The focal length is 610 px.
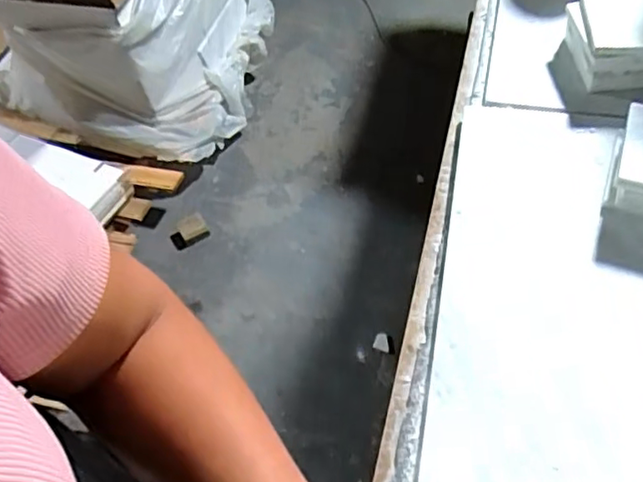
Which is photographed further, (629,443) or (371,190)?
(371,190)

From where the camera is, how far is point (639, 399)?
18.03 inches

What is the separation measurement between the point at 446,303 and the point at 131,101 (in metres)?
1.178

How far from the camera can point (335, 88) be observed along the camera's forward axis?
1.791 m

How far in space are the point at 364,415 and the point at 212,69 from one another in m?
0.982

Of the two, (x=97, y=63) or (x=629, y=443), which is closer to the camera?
(x=629, y=443)

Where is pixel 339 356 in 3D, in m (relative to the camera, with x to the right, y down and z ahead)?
(0.042, 0.260, 1.393)

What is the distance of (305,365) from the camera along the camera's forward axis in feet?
4.675

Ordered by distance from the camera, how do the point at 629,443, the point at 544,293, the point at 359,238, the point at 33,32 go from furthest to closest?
the point at 359,238
the point at 33,32
the point at 544,293
the point at 629,443

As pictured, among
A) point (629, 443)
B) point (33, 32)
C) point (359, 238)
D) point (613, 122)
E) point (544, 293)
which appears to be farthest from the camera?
point (359, 238)

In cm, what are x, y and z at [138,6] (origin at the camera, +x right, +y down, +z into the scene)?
(-38.4, -49.6, 128.0)

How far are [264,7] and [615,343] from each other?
1479 mm

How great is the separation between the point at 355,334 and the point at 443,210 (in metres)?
0.815

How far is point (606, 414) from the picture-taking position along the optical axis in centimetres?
45.8

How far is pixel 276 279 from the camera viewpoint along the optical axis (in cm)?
146.9

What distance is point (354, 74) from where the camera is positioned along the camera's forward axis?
1756 mm

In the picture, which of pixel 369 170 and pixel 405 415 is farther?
pixel 369 170

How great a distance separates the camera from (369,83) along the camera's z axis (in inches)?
67.51

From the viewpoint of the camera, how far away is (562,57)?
0.657 meters

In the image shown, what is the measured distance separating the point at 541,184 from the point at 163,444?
16.47 inches

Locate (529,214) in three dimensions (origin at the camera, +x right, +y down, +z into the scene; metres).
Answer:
(0.197, -0.025, 0.562)

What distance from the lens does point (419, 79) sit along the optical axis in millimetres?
1578

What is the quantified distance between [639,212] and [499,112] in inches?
7.19
